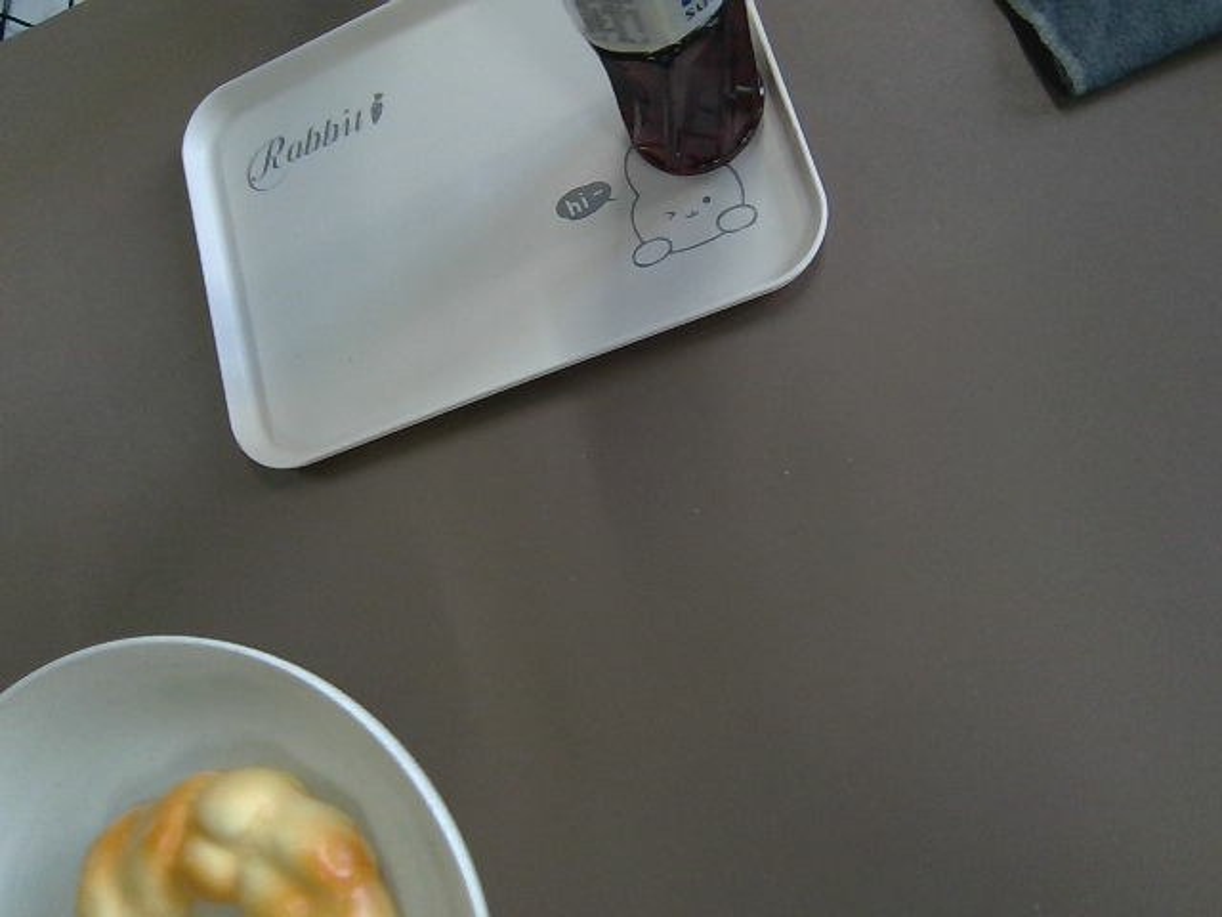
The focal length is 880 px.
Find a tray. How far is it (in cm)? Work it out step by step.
Position in the image: (442, 247)
Opposite edges: (204, 286), (779, 72)
Apparent size = sqrt((779 - 204)^2 + (286 - 72)^2) = 614 px
Real size: about 30.9 cm
Depth = focal length * real size / apparent size = 880 * 30.9 / 614 = 44.3 cm
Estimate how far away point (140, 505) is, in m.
0.467
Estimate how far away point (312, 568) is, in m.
0.433
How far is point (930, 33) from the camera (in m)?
0.392
